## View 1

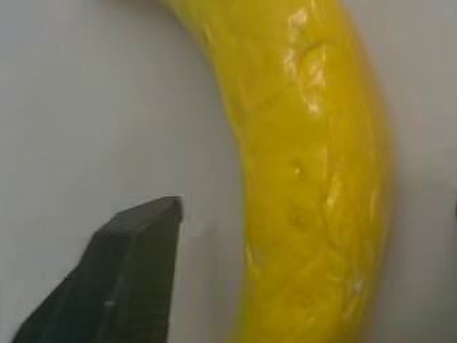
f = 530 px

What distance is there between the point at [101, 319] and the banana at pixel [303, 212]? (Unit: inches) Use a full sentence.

Measured in 3D, the distance from the point at [101, 319] to the banana at pixel [303, 212] is 1.4 inches.

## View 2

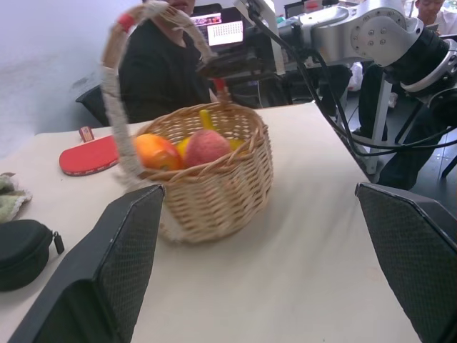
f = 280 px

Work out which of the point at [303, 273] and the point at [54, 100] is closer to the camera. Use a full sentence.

Comparing the point at [303, 273] with the point at [54, 100], the nearer to the camera is the point at [303, 273].

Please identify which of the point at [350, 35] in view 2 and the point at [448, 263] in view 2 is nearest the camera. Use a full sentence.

Depth-wise, of the point at [350, 35] in view 2 and the point at [448, 263] in view 2, the nearer is the point at [448, 263] in view 2.

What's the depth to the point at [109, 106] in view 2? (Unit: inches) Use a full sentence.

The point at [109, 106] in view 2 is at a depth of 9.5 inches.

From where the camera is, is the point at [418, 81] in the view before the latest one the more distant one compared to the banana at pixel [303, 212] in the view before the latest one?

Yes

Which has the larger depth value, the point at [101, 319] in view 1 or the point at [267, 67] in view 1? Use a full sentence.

For the point at [101, 319] in view 1 versus the point at [267, 67] in view 1, the deeper object is the point at [267, 67] in view 1.

